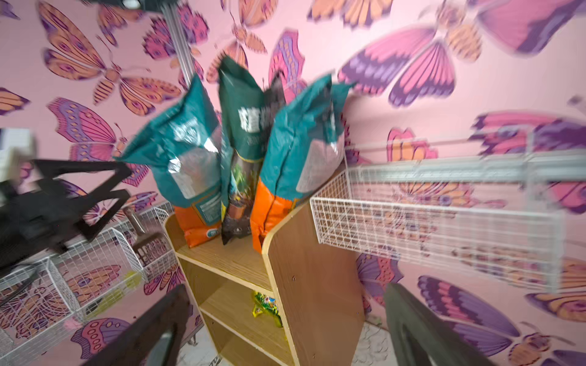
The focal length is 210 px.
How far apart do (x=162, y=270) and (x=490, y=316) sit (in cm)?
72.2

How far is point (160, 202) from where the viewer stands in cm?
64.5

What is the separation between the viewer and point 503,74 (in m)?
0.295

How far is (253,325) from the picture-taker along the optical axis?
1.398ft

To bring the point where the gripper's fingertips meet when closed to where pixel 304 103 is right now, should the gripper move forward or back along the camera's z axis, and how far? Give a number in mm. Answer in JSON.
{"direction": "forward", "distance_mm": 166}

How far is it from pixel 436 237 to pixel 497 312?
0.531 feet

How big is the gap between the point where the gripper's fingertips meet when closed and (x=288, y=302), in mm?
232

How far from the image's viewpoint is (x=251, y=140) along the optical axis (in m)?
0.323

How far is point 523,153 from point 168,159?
1.791 feet

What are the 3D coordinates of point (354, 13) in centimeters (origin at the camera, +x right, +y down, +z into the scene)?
(12.5, -29.2, 38.7)

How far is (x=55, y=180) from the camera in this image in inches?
8.63

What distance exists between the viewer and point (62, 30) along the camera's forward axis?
0.493 meters

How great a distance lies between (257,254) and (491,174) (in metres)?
0.390

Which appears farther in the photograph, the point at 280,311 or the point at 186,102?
the point at 186,102

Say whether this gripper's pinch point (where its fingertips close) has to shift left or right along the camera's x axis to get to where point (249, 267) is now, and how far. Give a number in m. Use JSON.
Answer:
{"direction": "left", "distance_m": 0.066}

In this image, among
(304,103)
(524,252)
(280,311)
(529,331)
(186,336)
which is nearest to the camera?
(304,103)

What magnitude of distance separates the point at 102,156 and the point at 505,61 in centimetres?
84.8

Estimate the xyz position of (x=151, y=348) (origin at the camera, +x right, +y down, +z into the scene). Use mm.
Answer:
(-47, 55, 72)

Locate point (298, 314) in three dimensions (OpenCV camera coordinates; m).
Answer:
(0.016, 0.191, 0.313)

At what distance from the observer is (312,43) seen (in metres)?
0.452

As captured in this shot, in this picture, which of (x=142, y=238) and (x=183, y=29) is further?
(x=183, y=29)

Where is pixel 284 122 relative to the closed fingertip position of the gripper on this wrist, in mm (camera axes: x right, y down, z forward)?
(-5, -122, 178)

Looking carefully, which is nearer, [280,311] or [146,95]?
[280,311]

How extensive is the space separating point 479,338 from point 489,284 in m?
0.131

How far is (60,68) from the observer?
49.1 centimetres

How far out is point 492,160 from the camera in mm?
306

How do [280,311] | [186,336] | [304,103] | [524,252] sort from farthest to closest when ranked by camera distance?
[186,336]
[524,252]
[280,311]
[304,103]
